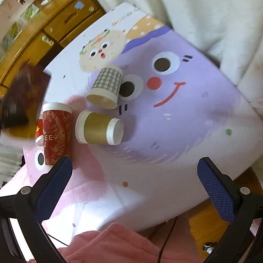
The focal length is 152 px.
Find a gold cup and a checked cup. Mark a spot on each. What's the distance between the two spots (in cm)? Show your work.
Gold cup: pixel (99, 130), depth ≈ 29.4 cm
Checked cup: pixel (107, 85), depth ≈ 31.5 cm
Offset in the image plane ≈ 9.4 cm
Depth offset = 31.5 - 29.4 = 2.1 cm
Distance = sqrt(offset in the image plane^2 + depth offset^2) = sqrt(9.4^2 + 2.1^2) = 9.6 cm
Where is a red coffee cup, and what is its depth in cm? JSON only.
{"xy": [57, 132], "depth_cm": 33.5}
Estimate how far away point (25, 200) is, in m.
0.055
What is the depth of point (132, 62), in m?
0.382
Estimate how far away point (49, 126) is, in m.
0.331
